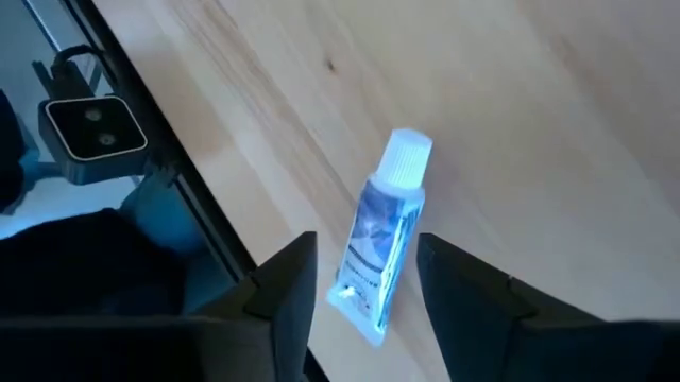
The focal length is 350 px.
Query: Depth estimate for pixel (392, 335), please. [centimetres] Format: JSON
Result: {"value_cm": 16.7}
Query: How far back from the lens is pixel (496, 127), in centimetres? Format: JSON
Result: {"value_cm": 11.7}
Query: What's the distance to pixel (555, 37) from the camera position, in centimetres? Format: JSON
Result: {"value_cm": 10.2}
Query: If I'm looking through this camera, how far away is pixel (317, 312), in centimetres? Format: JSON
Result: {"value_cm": 19.3}
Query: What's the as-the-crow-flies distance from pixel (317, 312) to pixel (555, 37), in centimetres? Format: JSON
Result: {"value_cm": 16.6}
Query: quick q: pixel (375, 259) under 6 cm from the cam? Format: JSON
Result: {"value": false}
